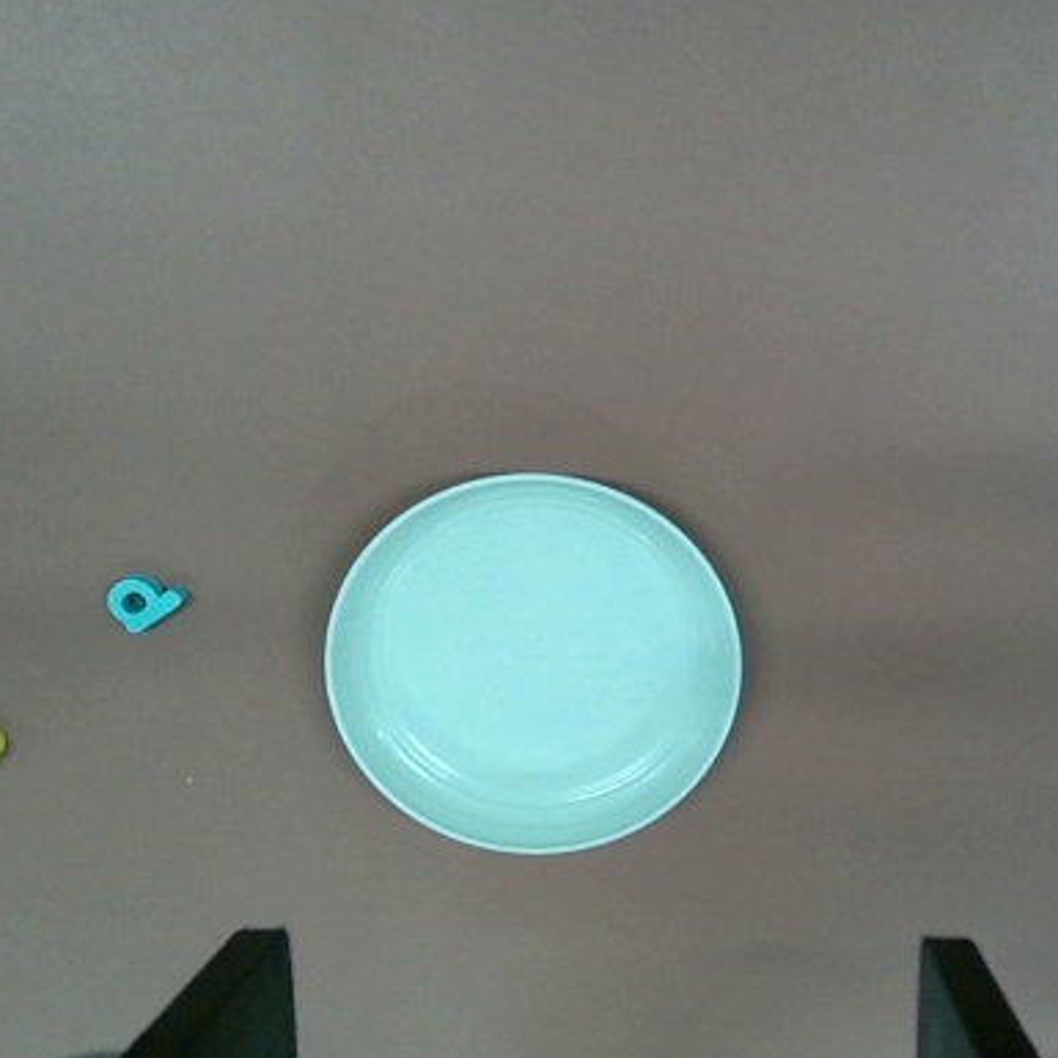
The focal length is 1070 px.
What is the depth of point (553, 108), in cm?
45.6
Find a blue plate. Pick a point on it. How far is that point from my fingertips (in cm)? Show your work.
Where the fingertips would meet: pixel (615, 960), depth ~ 16.4 cm
Blue plate: pixel (534, 638), depth ~ 52.8 cm
Ahead = object depth - fingertip depth = 52.8 - 16.4 = 36.4 cm
Right of the fingertips ~ -6.4 cm
Down from the fingertips ~ -2.7 cm
Distance = sqrt(ahead**2 + right**2 + down**2) = sqrt(36.4**2 + (-6.4)**2 + (-2.7)**2) = 37.1 cm
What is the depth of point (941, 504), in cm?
52.3
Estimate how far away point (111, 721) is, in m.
0.53
